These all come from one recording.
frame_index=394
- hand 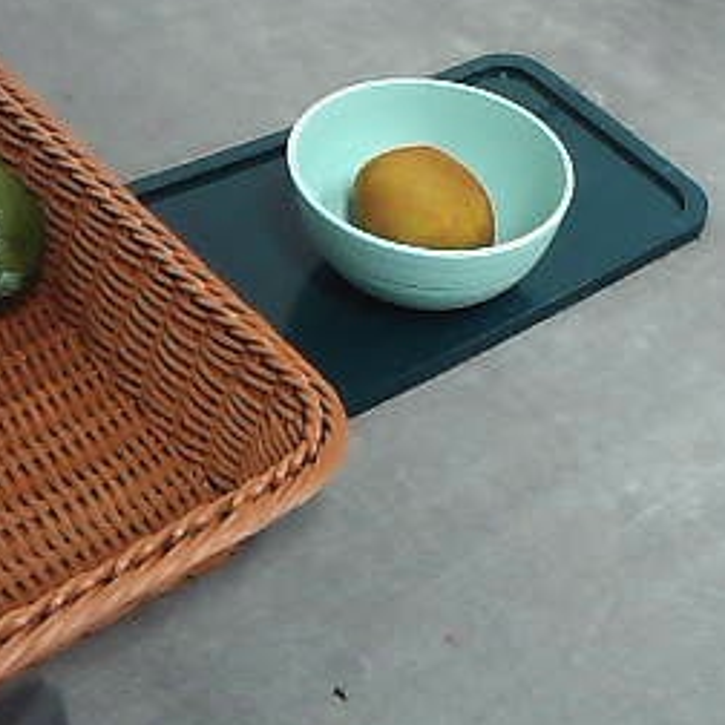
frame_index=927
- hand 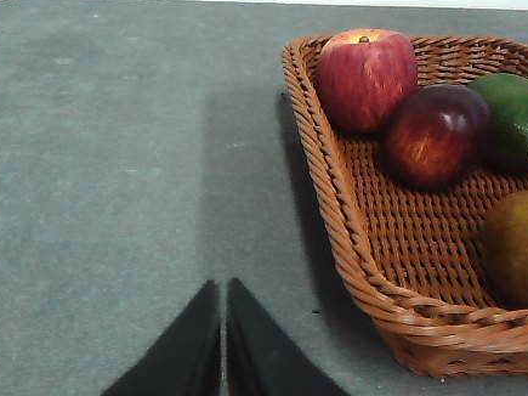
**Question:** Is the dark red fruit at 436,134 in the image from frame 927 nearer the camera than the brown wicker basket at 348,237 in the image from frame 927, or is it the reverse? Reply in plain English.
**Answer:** In the comparison between the dark red fruit at 436,134 in the image from frame 927 and the brown wicker basket at 348,237 in the image from frame 927, the closer to the camera is the brown wicker basket.

